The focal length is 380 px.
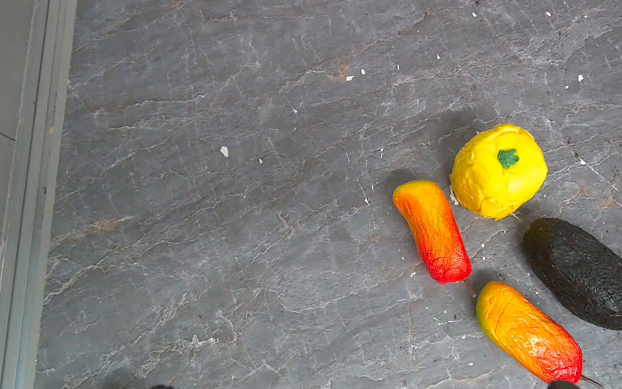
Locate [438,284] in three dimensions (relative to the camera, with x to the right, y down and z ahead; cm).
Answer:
(10.4, 6.8, 29.5)

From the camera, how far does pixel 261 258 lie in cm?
32.2

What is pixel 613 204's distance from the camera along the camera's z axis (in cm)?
28.9

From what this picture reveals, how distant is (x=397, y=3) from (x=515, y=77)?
0.434 feet

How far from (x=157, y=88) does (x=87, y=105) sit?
6.7 cm

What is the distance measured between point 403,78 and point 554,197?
16.6 cm

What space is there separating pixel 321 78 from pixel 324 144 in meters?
0.06

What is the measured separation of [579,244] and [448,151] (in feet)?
0.41

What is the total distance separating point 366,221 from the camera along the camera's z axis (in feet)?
1.04

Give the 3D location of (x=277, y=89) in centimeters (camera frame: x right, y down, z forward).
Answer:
(-2.9, -9.1, 36.1)

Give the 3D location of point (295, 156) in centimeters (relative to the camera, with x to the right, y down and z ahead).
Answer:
(-1.1, -3.1, 34.1)

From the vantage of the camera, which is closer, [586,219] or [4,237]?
[586,219]

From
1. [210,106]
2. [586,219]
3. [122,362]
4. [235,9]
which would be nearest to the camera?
[586,219]

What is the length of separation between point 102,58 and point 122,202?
141 mm

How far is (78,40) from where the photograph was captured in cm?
41.2

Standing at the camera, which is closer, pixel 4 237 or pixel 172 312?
pixel 172 312

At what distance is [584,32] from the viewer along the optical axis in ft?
1.09

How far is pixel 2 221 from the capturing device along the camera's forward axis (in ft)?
1.29

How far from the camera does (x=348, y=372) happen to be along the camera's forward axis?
0.29 meters

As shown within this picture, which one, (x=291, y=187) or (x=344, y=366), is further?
(x=291, y=187)

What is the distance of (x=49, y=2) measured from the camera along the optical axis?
437 mm

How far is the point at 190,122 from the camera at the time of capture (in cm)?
36.6

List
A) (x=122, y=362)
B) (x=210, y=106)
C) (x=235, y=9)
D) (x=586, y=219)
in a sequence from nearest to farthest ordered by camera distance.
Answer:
(x=586, y=219)
(x=122, y=362)
(x=210, y=106)
(x=235, y=9)
